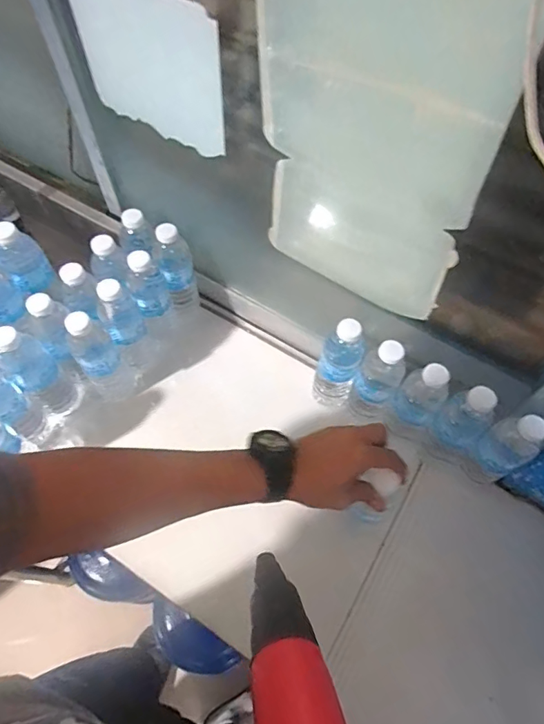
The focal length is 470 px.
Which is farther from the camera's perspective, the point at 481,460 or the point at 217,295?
the point at 217,295

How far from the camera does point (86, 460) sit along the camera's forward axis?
1.326 ft

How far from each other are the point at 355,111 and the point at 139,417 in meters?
0.563

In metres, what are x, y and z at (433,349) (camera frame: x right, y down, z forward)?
(0.272, -0.021, 0.782)

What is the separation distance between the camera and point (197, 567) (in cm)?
67.4

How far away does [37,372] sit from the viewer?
2.170ft

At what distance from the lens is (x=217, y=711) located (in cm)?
122.3

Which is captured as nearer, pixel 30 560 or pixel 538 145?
pixel 538 145

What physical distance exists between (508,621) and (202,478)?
20.02 inches

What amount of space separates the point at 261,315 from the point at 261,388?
0.427 feet

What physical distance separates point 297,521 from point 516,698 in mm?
355

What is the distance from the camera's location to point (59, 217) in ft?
2.820

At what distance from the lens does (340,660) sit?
0.626 metres

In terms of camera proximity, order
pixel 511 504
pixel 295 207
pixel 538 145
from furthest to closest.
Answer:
1. pixel 511 504
2. pixel 295 207
3. pixel 538 145

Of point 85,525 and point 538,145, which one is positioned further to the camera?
point 85,525

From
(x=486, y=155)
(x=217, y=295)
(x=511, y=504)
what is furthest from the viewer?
(x=217, y=295)

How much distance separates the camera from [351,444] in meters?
0.490

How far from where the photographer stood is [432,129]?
1.333 ft

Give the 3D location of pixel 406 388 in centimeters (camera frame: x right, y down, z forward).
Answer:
(19.1, 3.8, 65.7)

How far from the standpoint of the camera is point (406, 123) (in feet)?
1.365

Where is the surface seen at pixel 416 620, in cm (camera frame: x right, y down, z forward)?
(20.4, 36.6, 65.8)

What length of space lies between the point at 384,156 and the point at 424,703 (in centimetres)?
66.8

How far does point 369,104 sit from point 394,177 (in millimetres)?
75
